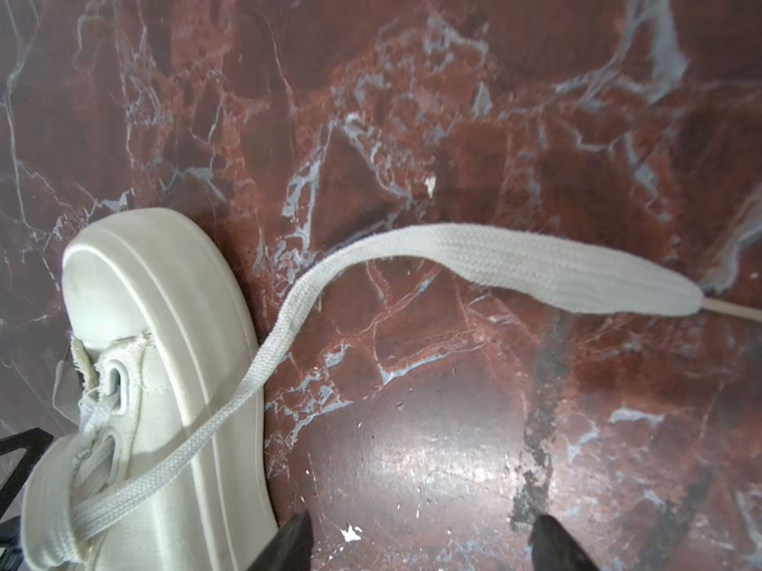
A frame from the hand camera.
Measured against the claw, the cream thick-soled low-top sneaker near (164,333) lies left.
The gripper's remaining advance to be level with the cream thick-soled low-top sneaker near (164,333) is 7.5cm.
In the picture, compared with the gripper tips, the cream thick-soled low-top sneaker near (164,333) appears higher.
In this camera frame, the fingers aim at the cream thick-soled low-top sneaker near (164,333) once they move up.
